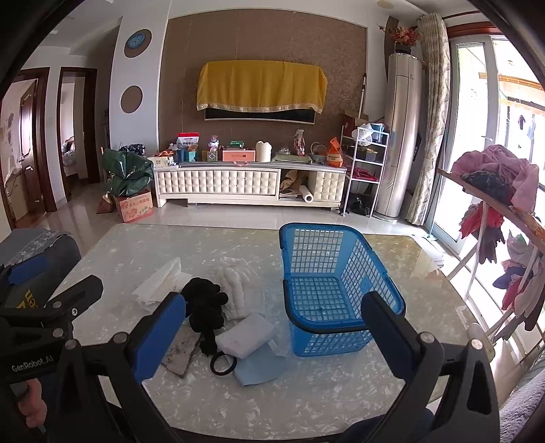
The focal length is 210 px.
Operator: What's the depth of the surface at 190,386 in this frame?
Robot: 0.23 meters
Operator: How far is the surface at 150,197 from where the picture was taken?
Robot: 1.43 meters
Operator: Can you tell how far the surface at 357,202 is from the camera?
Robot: 1.78 meters
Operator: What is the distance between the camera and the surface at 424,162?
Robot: 1.43 meters
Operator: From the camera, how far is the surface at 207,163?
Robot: 1.47 meters
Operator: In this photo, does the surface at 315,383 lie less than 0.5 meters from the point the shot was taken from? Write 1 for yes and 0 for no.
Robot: 1
